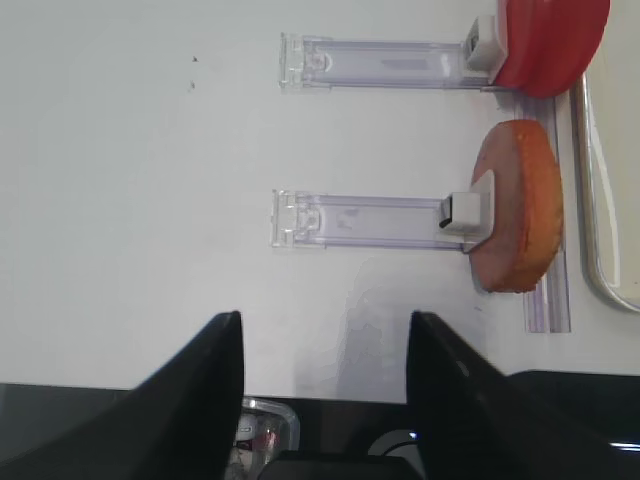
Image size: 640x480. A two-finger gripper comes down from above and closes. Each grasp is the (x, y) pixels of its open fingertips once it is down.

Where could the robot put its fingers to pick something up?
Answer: [[460, 260], [575, 166]]

